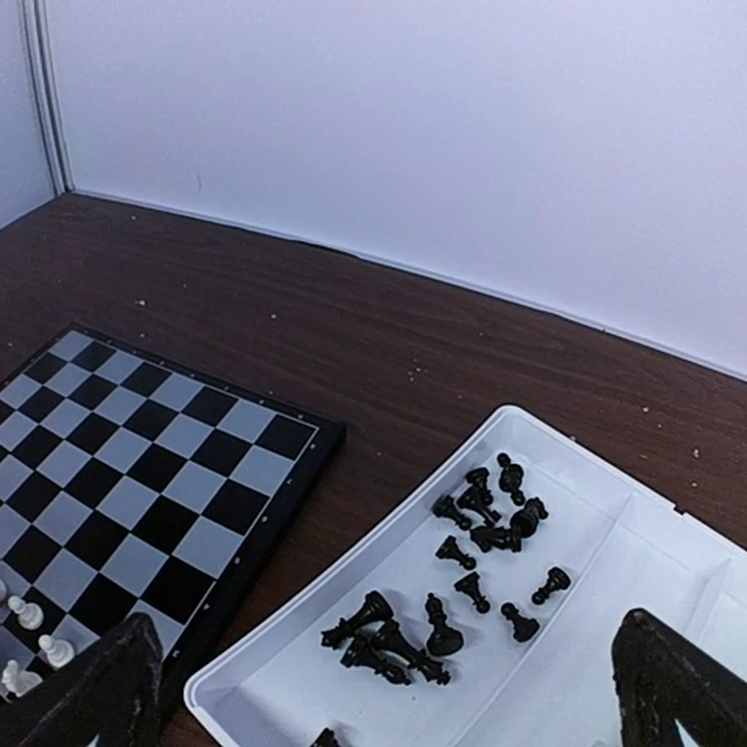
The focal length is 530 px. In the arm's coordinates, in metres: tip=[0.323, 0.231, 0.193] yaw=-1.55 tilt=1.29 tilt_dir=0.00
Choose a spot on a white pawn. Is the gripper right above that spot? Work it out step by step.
White pawn: at (50, 646)
Going straight down, the gripper lands: below the image
Gap right in the image: about -0.172 m
Gap up in the image: about 0.038 m
Image right, in the arm's axes = (cos(yaw), sin(yaw)) = (cos(-1.55), sin(-1.55)) = (0.021, -1.000)
Image up, in the arm's axes = (-sin(yaw), cos(yaw)) = (1.000, 0.021)
Move = gap right * image right + gap up * image up = -0.172 * (0.021, -1.000) + 0.038 * (1.000, 0.021) = (0.034, 0.173) m
New position = tip + move = (0.323, 0.231) + (0.034, 0.173) = (0.357, 0.404) m
Distance to move = sqrt(0.034^2 + 0.173^2) = 0.176 m
Lined up (within 0.02 m)? 0.176 >= 0.02, so no
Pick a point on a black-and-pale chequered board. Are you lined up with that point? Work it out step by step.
Black-and-pale chequered board: at (119, 483)
Going straight down, the gripper lands: below the image
Gap right in the image: about -0.165 m
Gap up in the image: about 0.154 m
Image right, in the arm's axes = (cos(yaw), sin(yaw)) = (cos(-1.55), sin(-1.55)) = (0.021, -1.000)
Image up, in the arm's axes = (-sin(yaw), cos(yaw)) = (1.000, 0.021)
Move = gap right * image right + gap up * image up = -0.165 * (0.021, -1.000) + 0.154 * (1.000, 0.021) = (0.151, 0.168) m
New position = tip + move = (0.323, 0.231) + (0.151, 0.168) = (0.474, 0.399) m
Distance to move = sqrt(0.151^2 + 0.168^2) = 0.226 m
Lined up (within 0.02 m)? 0.226 >= 0.02, so no
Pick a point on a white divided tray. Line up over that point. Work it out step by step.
White divided tray: at (631, 553)
Going straight down, the gripper lands: below the image
Gap right in the image: about 0.168 m
Gap up in the image: about 0.121 m
Image right, in the arm's axes = (cos(yaw), sin(yaw)) = (cos(-1.55), sin(-1.55)) = (0.021, -1.000)
Image up, in the arm's axes = (-sin(yaw), cos(yaw)) = (1.000, 0.021)
Move = gap right * image right + gap up * image up = 0.168 * (0.021, -1.000) + 0.121 * (1.000, 0.021) = (0.125, -0.165) m
New position = tip + move = (0.323, 0.231) + (0.125, -0.165) = (0.448, 0.066) m
Distance to move = sqrt(0.125^2 + (-0.165)^2) = 0.207 m
Already lined up (within 0.02 m)? 0.207 >= 0.02, so no
